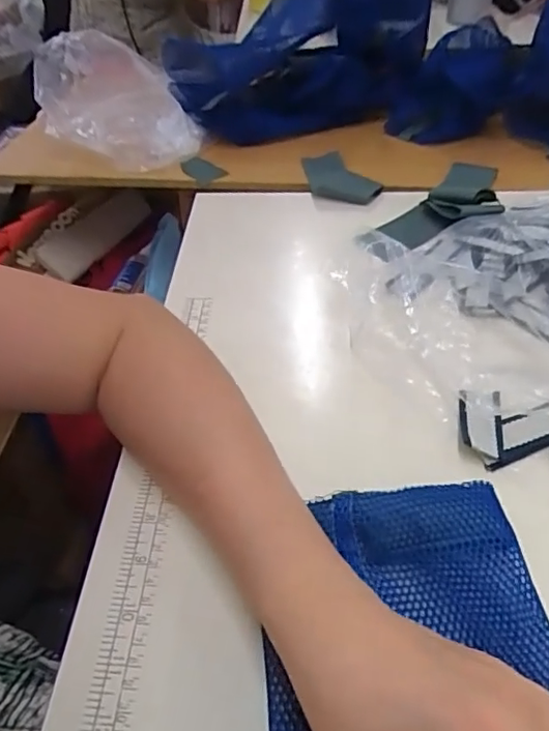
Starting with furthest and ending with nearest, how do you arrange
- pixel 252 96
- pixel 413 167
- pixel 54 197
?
pixel 54 197, pixel 252 96, pixel 413 167

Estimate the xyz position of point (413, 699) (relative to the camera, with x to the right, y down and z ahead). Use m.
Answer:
(0.050, 0.121, 0.209)

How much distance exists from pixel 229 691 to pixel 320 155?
1.746 feet

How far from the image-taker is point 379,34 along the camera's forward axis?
740 millimetres

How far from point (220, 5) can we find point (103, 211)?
0.60 meters

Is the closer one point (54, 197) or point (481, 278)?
point (481, 278)

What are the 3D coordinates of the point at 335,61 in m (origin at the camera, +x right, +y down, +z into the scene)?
(0.069, -0.344, 0.652)

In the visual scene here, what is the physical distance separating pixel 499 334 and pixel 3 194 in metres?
0.76

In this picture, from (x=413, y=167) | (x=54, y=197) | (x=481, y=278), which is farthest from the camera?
(x=54, y=197)

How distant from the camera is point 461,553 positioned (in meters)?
0.30

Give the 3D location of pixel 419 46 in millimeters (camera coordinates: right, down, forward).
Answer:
(184, -406, 733)

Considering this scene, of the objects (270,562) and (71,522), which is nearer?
(270,562)

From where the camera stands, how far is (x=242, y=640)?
28.9 cm

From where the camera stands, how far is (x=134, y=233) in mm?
855

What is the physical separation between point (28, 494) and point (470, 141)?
2.303 ft

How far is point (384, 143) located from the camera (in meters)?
0.69

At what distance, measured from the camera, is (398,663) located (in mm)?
219

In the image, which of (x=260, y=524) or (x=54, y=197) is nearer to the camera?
(x=260, y=524)

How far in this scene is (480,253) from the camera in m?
0.48

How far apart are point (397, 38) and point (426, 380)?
544 millimetres

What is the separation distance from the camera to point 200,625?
0.30 metres

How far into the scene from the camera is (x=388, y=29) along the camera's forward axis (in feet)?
2.42

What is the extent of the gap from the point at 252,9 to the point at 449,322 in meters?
0.90
